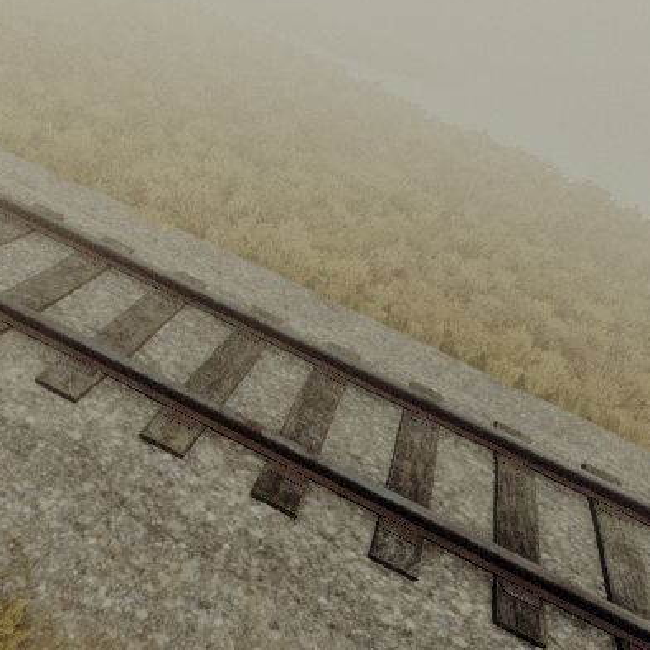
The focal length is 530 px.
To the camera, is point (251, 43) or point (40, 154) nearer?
point (40, 154)

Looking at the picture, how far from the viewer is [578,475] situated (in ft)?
17.9

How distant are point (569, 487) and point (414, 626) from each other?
8.55 feet

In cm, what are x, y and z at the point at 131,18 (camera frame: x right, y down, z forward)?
(-710, -1095, 1931)

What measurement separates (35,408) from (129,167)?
20.6ft

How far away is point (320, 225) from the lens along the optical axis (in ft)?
35.5

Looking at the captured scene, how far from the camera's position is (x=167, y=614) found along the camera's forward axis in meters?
3.10

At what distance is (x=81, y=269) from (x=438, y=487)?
166 inches

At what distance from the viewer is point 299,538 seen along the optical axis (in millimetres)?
3794

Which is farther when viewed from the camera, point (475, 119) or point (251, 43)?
point (475, 119)

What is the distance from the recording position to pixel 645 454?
23.4 ft

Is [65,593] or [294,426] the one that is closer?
[65,593]

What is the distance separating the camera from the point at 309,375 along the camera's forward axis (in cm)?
541

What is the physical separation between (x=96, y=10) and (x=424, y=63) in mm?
33817

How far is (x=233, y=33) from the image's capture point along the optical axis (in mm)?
25179

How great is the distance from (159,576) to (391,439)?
2.61 meters

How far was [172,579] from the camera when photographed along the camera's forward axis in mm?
3291

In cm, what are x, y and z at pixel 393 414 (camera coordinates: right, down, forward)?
(67, 94, 548)

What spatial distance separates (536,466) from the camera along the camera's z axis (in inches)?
218

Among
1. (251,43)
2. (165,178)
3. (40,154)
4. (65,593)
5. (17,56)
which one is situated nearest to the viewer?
(65,593)

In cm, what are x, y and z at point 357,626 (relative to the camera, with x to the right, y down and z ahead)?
(21, 208, 352)

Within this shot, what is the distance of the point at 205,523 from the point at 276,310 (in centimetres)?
314

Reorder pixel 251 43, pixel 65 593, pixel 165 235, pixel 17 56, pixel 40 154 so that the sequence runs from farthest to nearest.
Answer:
pixel 251 43 > pixel 17 56 > pixel 40 154 > pixel 165 235 > pixel 65 593
